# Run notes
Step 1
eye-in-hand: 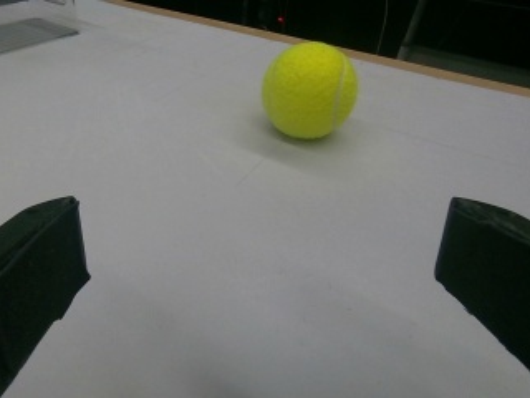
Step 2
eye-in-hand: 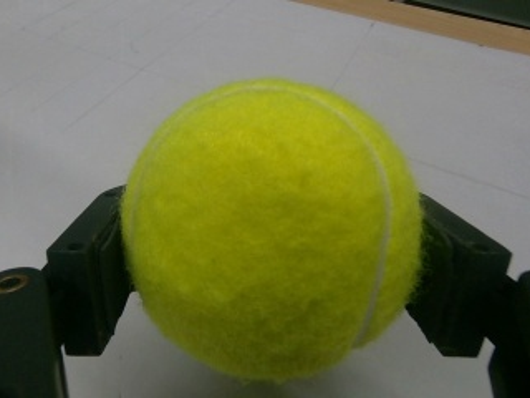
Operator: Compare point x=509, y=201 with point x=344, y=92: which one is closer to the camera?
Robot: point x=509, y=201
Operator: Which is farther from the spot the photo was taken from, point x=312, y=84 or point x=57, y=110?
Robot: point x=312, y=84
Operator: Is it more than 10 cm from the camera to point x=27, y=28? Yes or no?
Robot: yes
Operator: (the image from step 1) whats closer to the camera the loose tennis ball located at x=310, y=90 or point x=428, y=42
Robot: the loose tennis ball located at x=310, y=90
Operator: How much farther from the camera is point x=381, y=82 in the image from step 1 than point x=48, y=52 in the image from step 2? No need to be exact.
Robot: 14 cm
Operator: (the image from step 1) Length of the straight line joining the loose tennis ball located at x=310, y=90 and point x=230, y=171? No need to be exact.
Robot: 7 cm
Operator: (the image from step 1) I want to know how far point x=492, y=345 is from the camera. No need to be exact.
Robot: 16 cm
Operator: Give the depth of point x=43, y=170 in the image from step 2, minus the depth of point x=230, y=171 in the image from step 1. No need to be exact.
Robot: -6 cm
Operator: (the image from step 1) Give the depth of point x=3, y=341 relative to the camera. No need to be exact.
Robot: 6 cm
